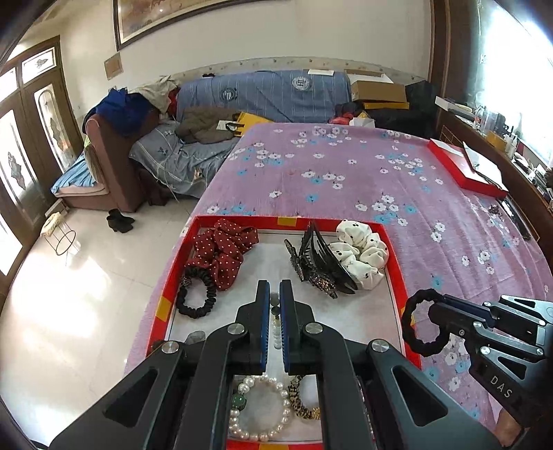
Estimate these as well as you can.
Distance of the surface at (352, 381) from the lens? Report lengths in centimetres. About 5.0 centimetres.
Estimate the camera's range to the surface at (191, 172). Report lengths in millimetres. About 1251 millimetres.
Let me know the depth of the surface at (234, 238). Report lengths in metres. About 0.244 metres.
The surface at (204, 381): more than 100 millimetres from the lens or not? No.
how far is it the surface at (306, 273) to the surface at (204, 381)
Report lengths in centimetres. About 17.6 centimetres.
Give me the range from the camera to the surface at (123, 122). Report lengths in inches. About 42.9 inches.
